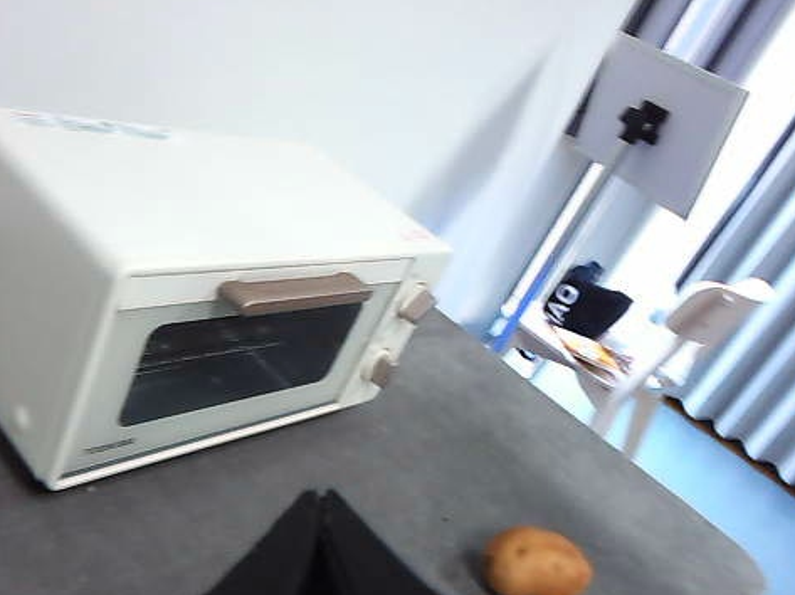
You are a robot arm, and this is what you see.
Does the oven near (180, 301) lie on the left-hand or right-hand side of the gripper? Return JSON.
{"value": "left"}
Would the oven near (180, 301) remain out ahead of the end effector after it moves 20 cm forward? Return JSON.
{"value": true}
